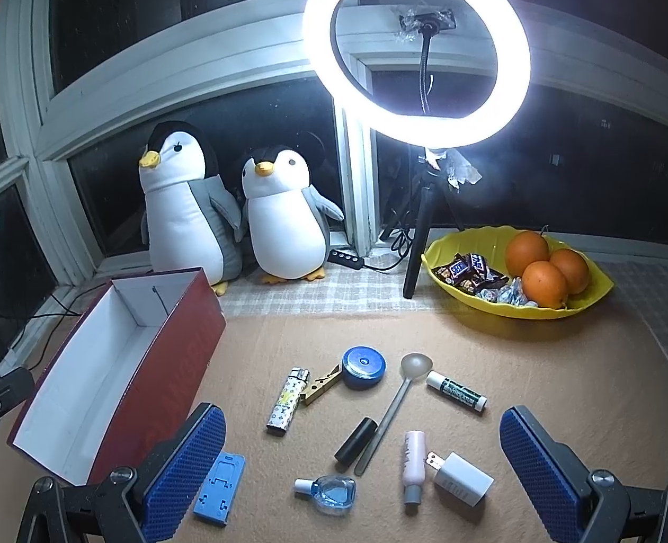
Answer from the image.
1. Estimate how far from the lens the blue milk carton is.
This image doesn't seem to have a blue milk carton in it.
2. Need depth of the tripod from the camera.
Maybe 43.9 cm.
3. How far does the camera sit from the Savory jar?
I don't see a Savory jar.
